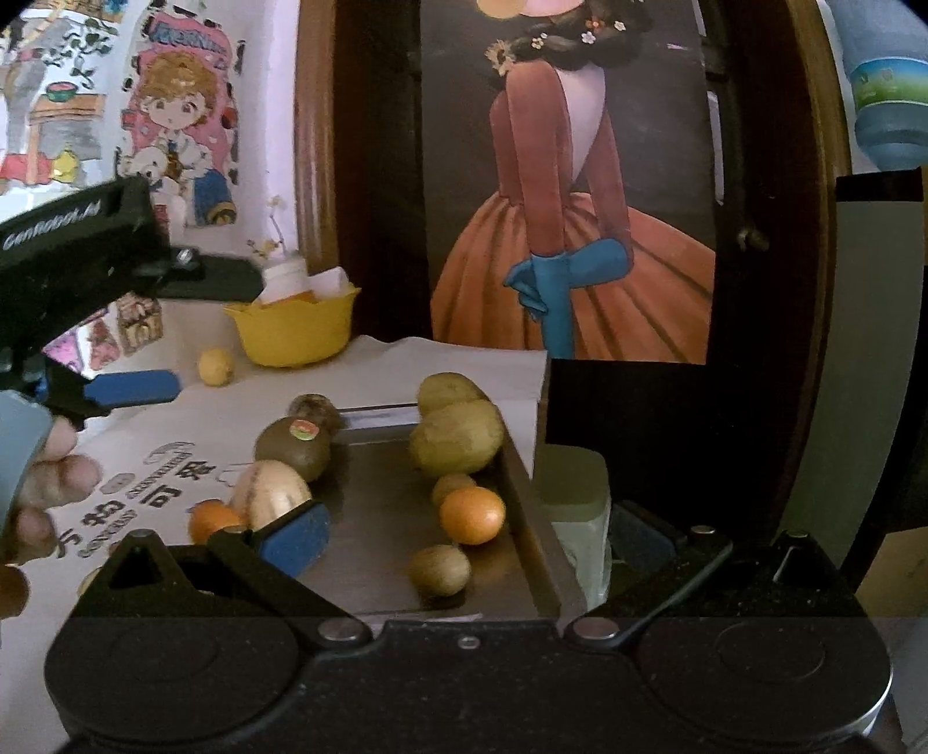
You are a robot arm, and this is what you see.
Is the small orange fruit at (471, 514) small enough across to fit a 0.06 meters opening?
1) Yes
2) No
1
